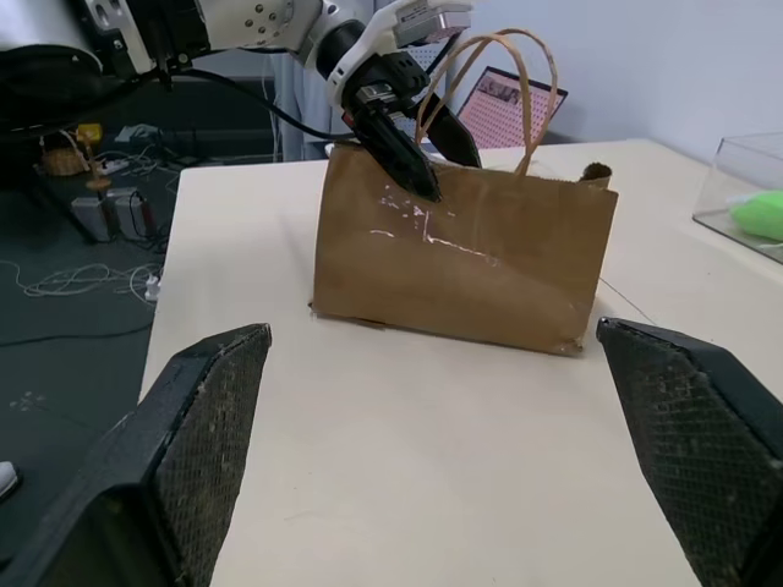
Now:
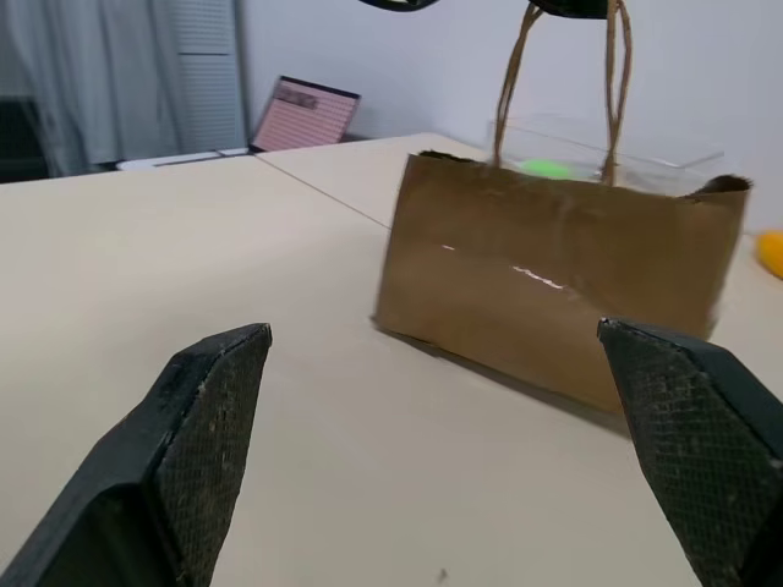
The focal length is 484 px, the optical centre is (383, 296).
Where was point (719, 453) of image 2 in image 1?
on the gripper
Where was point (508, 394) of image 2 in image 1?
hidden
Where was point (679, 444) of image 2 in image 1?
on the gripper
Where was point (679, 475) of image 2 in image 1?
on the gripper
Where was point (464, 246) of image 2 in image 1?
moved
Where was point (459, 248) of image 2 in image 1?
moved
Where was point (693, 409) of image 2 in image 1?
on the gripper
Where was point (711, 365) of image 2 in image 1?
on the gripper
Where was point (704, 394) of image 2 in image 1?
on the gripper
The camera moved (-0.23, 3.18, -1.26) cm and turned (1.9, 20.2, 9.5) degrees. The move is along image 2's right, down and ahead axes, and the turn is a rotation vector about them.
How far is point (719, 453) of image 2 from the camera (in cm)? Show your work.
Match in image 1: it moves with the camera, so can't triangulate
Estimated depth ≈ 6.6 cm
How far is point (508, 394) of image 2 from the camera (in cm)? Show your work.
Match in image 1: hidden, so can't triangulate
Estimated depth ≈ 30.3 cm
